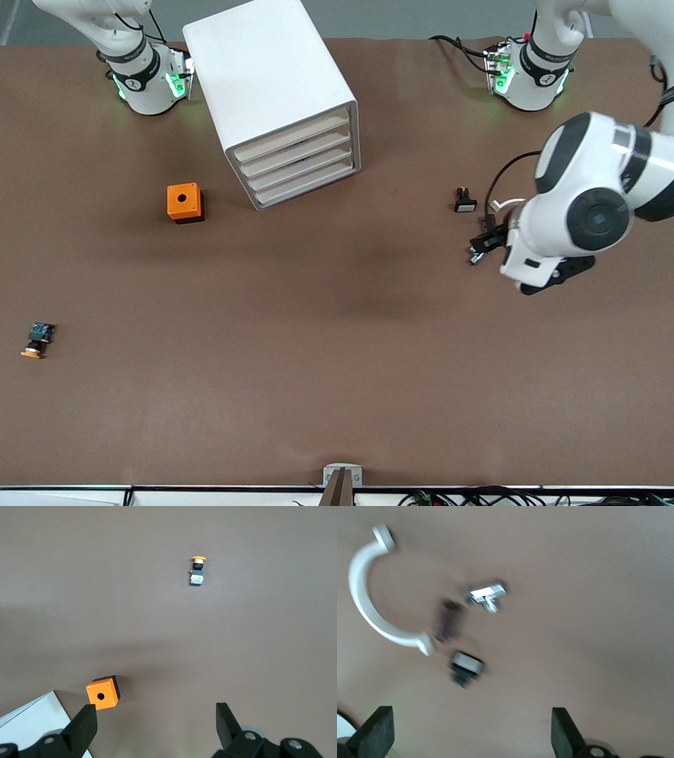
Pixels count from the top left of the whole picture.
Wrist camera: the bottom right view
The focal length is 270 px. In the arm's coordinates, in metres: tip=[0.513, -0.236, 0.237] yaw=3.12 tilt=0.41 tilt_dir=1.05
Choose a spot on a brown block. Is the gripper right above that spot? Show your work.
Brown block: at (448, 620)
Where the gripper would land: (514, 592)
Error right in the picture ~ -0.095 m
Error up in the picture ~ -0.040 m
Picture right, in the arm's axes = (cos(yaw), sin(yaw)) = (cos(3.12), sin(3.12)) = (-1.000, 0.022)
Picture up, in the arm's axes = (-sin(yaw), cos(yaw)) = (-0.022, -1.000)
Move = error right * picture right + error up * picture up = -0.095 * (-1.000, 0.022) + (-0.040) * (-0.022, -1.000) = (0.096, 0.038) m
Goal = tip + move = (0.513, -0.236) + (0.096, 0.038) = (0.609, -0.198) m
Length of the move = sqrt(0.096**2 + 0.038**2) = 0.103 m
Lined up (within 0.02 m)? 0.103 >= 0.02, so no
